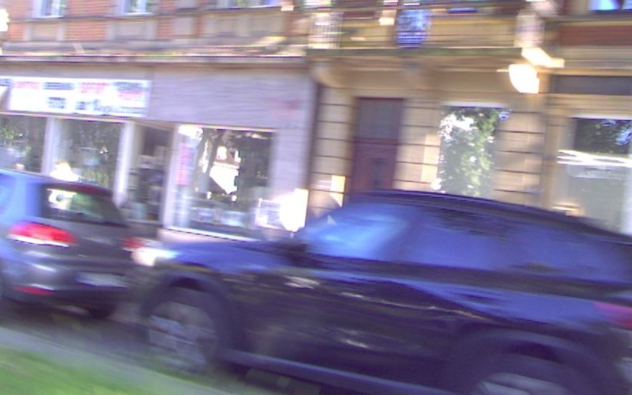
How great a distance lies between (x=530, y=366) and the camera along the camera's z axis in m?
4.57

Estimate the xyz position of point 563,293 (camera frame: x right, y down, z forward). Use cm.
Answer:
(150, 56, 450)

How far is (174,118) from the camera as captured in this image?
1686cm

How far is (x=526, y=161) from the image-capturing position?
12.7 metres

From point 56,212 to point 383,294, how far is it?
147 inches

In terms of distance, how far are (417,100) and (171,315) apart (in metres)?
8.87

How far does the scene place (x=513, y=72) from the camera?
39.8 ft

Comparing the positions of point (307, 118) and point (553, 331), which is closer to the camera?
point (553, 331)

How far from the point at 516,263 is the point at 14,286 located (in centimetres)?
458

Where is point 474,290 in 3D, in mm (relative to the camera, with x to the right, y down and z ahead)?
(1013, 575, 4769)

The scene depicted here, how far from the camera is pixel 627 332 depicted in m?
4.37

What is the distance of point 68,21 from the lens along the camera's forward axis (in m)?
19.2

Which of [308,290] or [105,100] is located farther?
[105,100]

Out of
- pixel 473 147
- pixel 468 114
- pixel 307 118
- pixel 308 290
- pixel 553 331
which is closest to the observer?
pixel 553 331

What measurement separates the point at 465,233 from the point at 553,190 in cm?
685

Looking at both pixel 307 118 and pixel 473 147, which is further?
pixel 473 147

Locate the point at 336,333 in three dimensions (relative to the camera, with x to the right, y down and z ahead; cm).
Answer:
(14, 91, 518)

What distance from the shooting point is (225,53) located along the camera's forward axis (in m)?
16.1

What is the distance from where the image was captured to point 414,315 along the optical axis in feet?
16.3

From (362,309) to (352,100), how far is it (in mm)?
9968

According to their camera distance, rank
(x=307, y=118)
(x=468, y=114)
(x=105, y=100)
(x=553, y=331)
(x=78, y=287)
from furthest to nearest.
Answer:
(x=105, y=100) → (x=307, y=118) → (x=468, y=114) → (x=78, y=287) → (x=553, y=331)

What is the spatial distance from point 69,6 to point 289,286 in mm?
15999

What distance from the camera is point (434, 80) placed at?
44.9 ft
